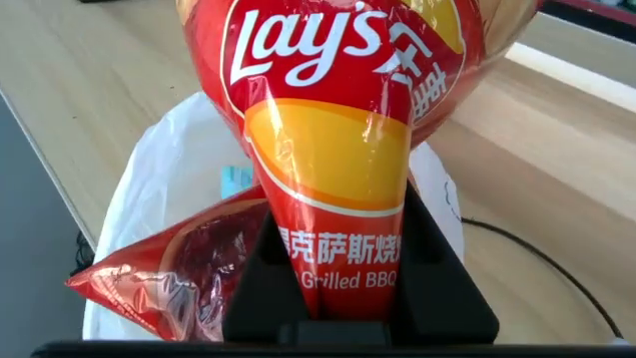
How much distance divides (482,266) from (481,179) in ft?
0.476

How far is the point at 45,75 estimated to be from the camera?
1.613 feet

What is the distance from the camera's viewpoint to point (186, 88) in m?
0.521

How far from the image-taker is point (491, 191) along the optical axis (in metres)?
0.432

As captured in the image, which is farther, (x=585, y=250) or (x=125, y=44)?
(x=125, y=44)

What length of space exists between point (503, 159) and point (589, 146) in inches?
3.95

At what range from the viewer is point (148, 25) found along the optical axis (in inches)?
26.02

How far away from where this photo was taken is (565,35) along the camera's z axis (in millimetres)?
333

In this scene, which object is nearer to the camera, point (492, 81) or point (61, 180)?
point (61, 180)

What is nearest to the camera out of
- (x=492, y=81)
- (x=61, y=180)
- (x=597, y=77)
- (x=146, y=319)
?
(x=146, y=319)

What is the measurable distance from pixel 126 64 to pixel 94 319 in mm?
495

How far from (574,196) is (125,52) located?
0.747 meters

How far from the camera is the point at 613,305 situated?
0.337m

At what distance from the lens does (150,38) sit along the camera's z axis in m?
0.621

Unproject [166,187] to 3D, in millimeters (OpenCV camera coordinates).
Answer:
(-124, 7, 267)

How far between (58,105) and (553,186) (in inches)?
27.58

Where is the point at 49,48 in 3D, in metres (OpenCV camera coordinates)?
(-0.453, -0.220, 0.546)

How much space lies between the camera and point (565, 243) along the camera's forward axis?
0.387 meters

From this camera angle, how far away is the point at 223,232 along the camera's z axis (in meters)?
0.096

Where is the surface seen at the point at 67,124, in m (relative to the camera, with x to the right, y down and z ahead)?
(-0.328, -0.071, 0.424)

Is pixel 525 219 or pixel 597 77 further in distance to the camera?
pixel 525 219

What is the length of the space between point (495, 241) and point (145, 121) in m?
0.474

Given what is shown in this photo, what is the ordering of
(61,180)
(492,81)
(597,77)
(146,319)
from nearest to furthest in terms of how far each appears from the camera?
(146,319)
(597,77)
(61,180)
(492,81)
